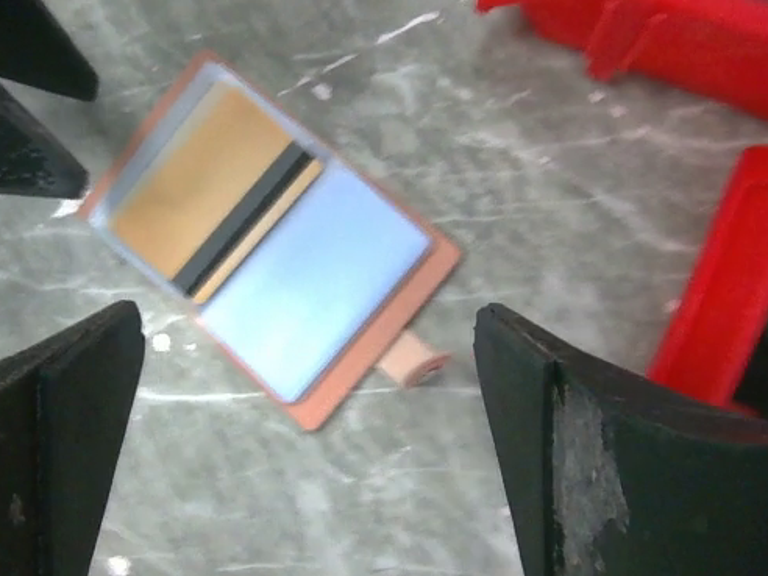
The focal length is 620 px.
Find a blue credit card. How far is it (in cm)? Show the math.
Position in the image: (331, 259)
Edges: (243, 362), (387, 199)
Apparent span = √((387 − 243)² + (362 − 199)²) = 217 px
Real span ≈ 9.6 cm
Distance = focal length × real span ÷ apparent span = 620 × 9.6 ÷ 217 = 27.4 cm
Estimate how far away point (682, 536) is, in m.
0.064
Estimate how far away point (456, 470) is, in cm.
26.1
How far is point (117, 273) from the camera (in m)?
0.303
